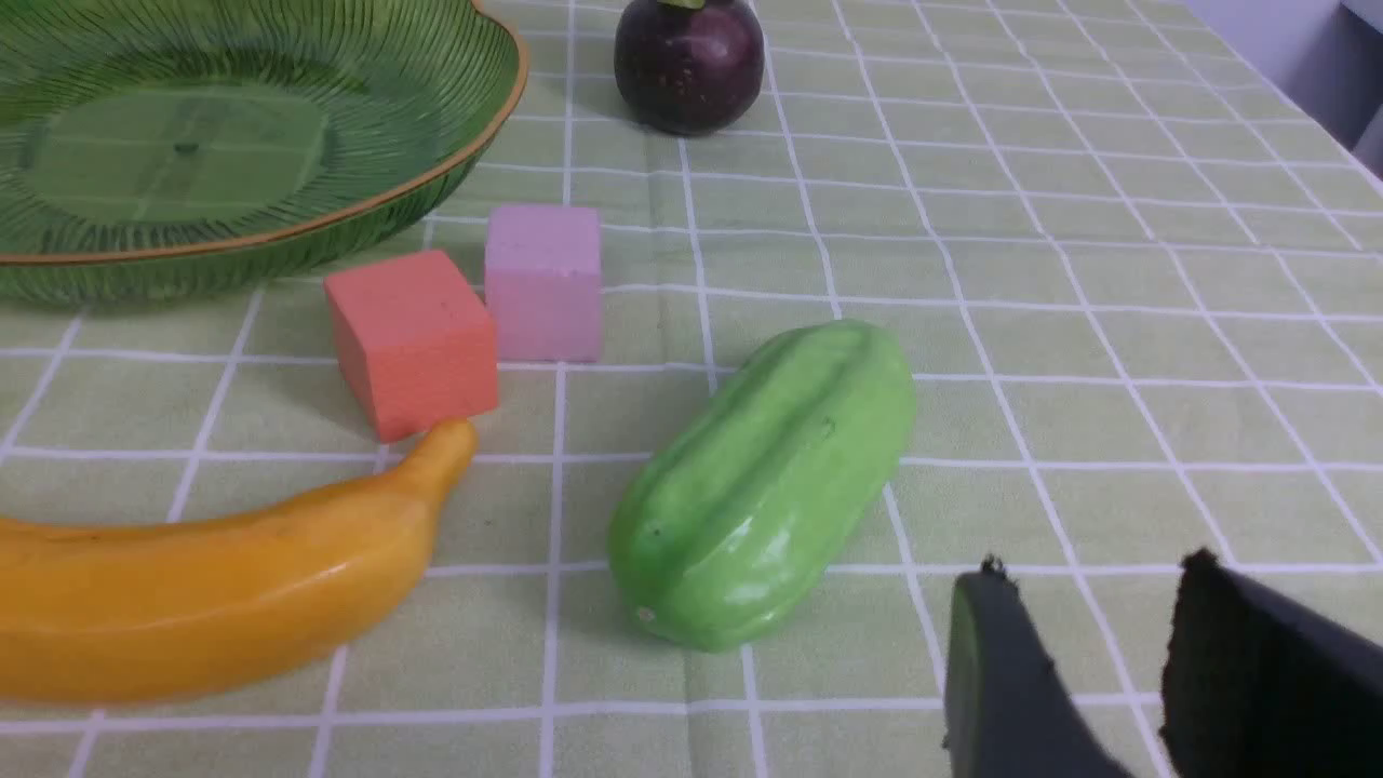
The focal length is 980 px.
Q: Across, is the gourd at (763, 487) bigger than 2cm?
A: Yes
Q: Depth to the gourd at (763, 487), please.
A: Roughly 22.4cm.
